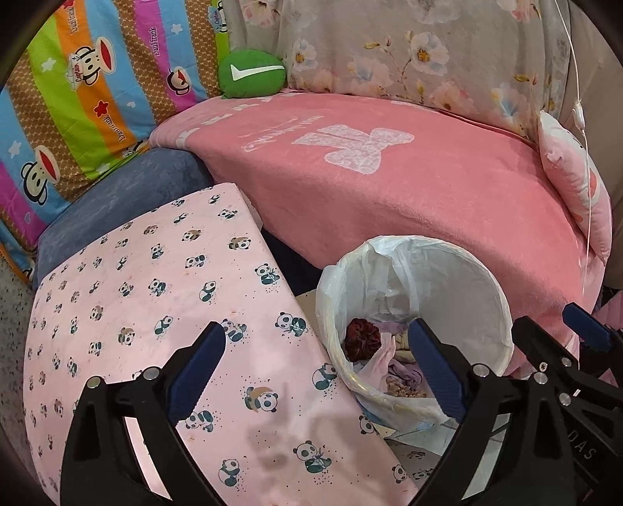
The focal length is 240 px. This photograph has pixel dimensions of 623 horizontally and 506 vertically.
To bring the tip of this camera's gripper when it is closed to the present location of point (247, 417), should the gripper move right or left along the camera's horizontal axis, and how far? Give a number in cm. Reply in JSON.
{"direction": "left", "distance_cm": 6.7}

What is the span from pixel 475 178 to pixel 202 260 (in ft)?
1.703

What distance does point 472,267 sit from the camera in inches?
11.49

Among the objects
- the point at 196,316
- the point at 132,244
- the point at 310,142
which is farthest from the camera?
the point at 310,142

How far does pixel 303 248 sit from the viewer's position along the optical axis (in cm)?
53.9

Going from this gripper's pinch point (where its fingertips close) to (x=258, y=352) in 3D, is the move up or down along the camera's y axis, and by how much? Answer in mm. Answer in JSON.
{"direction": "down", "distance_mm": 69}

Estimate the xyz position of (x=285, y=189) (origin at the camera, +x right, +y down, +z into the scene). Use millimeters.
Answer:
(-64, -134, 474)

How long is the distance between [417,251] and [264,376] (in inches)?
10.32

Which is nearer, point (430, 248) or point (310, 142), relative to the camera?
point (430, 248)

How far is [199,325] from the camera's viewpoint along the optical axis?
0.256m

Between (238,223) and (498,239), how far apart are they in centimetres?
41.5

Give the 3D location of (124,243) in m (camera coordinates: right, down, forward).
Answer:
(-0.386, -0.023, 0.364)

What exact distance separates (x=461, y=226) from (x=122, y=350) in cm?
51.3

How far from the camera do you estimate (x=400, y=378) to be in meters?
0.357

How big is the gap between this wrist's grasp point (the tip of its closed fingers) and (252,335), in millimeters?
149

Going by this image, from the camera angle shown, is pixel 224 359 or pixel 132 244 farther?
pixel 132 244

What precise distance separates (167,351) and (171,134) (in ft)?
2.746

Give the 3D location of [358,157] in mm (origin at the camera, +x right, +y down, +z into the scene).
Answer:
(78, -185, 426)

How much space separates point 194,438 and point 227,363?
0.319ft

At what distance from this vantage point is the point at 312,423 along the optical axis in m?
0.184

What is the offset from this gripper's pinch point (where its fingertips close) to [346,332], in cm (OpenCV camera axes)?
(5.1, 9.7, 26.3)

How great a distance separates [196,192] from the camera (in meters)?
0.463

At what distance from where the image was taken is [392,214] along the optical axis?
36.1 centimetres

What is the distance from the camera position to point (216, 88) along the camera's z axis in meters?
0.921

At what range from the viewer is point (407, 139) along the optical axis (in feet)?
1.641

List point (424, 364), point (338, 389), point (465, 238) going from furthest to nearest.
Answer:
point (465, 238) > point (338, 389) > point (424, 364)

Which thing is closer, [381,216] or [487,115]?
[381,216]
